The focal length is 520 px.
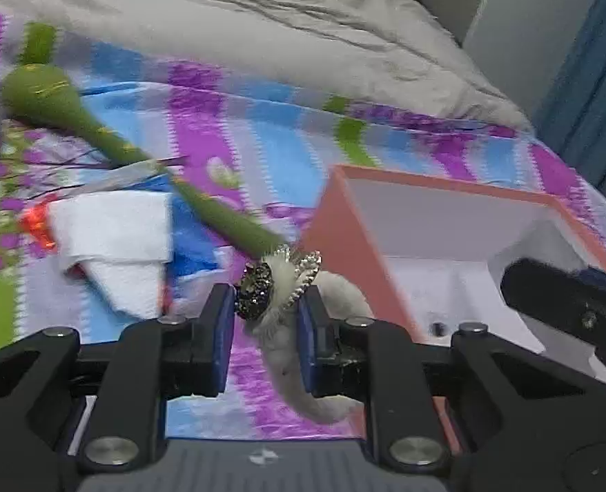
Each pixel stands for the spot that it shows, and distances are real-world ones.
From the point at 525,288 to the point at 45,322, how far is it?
0.369m

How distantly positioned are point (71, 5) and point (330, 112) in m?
0.442

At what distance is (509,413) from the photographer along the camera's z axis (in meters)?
0.071

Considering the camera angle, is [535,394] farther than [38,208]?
No

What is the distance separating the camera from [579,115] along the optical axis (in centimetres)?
234.9

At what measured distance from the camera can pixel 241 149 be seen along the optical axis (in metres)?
0.669

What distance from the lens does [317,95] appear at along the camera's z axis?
794mm

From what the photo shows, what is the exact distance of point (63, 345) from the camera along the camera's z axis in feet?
0.292

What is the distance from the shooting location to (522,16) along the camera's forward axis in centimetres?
197.4

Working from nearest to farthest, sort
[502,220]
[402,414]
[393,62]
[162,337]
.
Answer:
[402,414]
[162,337]
[502,220]
[393,62]

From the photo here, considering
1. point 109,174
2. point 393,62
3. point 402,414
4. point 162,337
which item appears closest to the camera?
point 402,414

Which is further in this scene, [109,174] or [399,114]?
[399,114]

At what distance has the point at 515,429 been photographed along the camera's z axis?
6.7 cm

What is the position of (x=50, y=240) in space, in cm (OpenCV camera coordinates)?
(-23.4, 0.0, 44.3)

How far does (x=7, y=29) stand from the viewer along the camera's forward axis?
57.6cm

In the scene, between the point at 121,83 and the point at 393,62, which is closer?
the point at 121,83

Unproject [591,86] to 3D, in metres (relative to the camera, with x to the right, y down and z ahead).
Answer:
(1.486, -0.753, 2.247)

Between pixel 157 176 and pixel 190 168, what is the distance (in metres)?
0.105

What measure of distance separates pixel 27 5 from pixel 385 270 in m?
0.611

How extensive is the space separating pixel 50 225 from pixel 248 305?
14.48 inches

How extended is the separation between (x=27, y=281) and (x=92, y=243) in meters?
0.071

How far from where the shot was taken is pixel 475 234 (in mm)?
632

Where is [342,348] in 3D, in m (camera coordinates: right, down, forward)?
(0.008, 0.022, 0.108)
